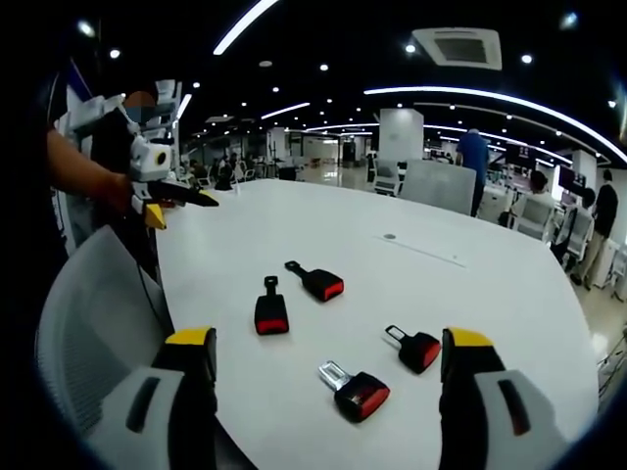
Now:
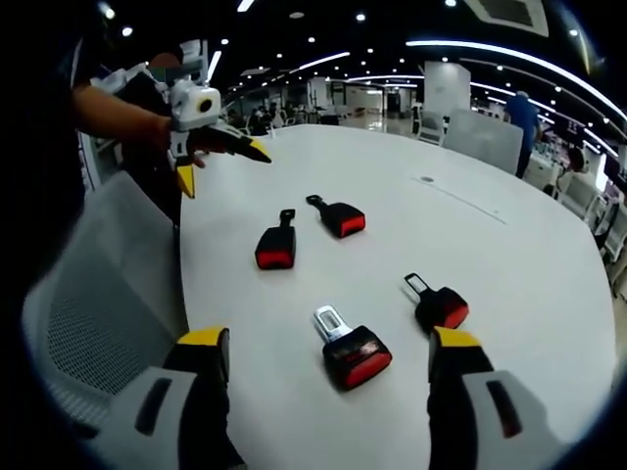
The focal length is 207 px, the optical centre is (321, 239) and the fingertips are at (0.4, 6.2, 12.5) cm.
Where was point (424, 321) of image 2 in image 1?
[408, 361]
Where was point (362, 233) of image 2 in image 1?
[342, 295]
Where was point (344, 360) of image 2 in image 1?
[354, 400]
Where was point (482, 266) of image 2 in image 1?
[448, 309]
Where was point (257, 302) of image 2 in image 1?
[263, 364]
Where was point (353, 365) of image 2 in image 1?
[362, 402]
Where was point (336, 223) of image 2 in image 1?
[319, 290]
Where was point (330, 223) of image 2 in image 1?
[313, 289]
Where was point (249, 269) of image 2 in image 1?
[249, 336]
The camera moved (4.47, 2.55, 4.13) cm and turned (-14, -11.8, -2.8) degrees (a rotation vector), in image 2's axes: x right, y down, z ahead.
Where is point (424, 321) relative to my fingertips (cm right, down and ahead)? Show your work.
Match in image 1: (408, 361)
Lens distortion: too large to triangulate
Depth by eye: about 17.6 cm
Right of the camera: about 10.3 cm
Down from the camera: about 8.2 cm
From the fingertips = (right, down, depth) - fingertips = (10.3, 8.2, 17.6) - (0.4, 6.2, 12.5) = (9.9, 2.0, 5.1) cm
Between the fingers? no
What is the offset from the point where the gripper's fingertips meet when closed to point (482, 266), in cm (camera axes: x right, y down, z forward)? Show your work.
Match in image 1: (448, 309)
Lens distortion: too large to triangulate
Depth by eye: about 23.9 cm
Right of the camera: about 24.2 cm
Down from the camera: about 4.1 cm
From the fingertips = (right, down, depth) - fingertips = (24.2, 4.1, 23.9) - (0.4, 6.2, 12.5) = (23.8, -2.1, 11.4) cm
Between the fingers? no
